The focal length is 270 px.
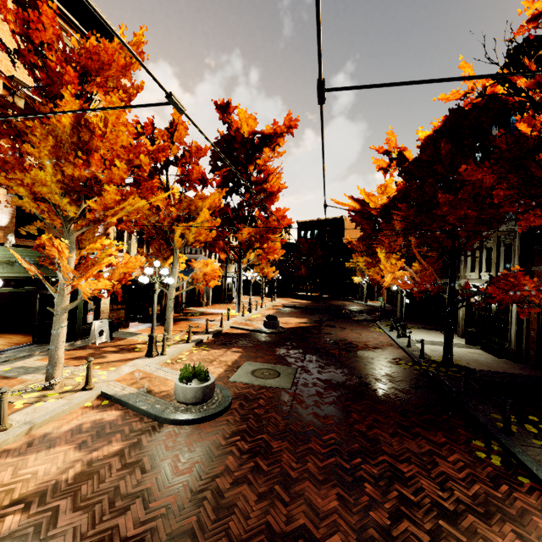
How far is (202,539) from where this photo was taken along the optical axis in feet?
11.8

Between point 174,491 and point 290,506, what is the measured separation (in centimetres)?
186

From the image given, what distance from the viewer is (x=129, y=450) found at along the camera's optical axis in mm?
5293

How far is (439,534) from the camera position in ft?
12.7

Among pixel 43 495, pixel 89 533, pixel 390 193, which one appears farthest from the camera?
pixel 390 193

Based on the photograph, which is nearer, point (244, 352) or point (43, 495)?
point (43, 495)

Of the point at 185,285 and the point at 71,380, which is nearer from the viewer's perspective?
the point at 71,380

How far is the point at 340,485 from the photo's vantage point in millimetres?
4668

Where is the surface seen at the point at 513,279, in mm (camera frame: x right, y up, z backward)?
(5407, -179, -6039)

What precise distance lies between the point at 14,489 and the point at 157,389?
3.58m

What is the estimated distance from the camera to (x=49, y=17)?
19.5 ft

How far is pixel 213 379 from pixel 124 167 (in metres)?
5.93

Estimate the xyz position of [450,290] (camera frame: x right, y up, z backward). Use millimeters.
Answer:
(7353, -782, -11125)

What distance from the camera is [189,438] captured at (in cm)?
576

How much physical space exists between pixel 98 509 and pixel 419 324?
22680 mm

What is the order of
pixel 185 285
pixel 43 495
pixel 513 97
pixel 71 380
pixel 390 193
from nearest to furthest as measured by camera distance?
pixel 43 495, pixel 513 97, pixel 71 380, pixel 390 193, pixel 185 285

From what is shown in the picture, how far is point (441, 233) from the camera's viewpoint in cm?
1073

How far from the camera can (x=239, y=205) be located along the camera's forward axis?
22.9m

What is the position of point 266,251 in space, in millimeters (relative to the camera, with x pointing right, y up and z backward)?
(-378, 1546, -21984)

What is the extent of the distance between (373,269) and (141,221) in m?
15.2

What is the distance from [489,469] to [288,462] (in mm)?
3916

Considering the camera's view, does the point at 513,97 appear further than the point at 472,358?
No

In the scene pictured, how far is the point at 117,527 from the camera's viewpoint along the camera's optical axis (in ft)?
12.2
